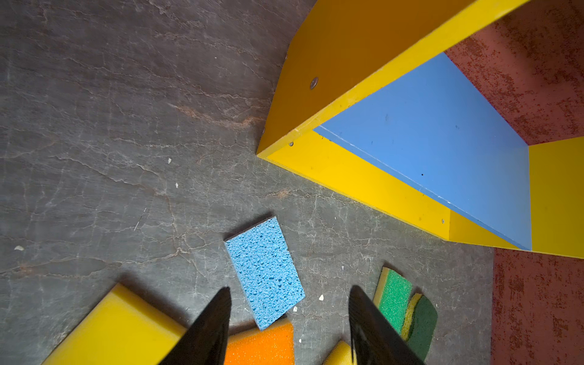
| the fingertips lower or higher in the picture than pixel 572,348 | higher |
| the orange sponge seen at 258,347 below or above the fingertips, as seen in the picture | below |
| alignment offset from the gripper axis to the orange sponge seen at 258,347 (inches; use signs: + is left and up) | (1.5, -8.0) |
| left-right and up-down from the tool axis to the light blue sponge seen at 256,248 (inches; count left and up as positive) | (1.7, -4.5) |
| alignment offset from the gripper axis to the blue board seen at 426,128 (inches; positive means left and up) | (-6.9, 1.1) |
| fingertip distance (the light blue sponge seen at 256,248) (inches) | 7.6 |
